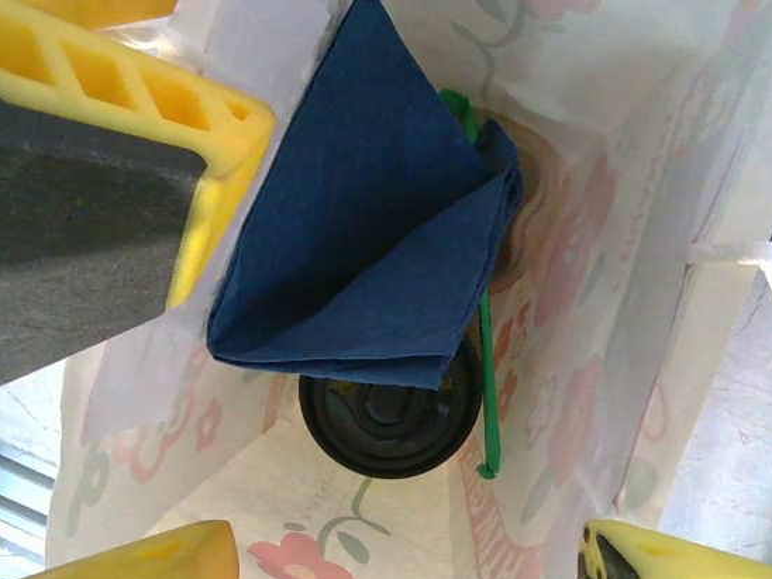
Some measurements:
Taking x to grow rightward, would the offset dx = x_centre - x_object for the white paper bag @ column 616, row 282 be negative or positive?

Negative

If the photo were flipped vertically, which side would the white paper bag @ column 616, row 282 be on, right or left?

Right

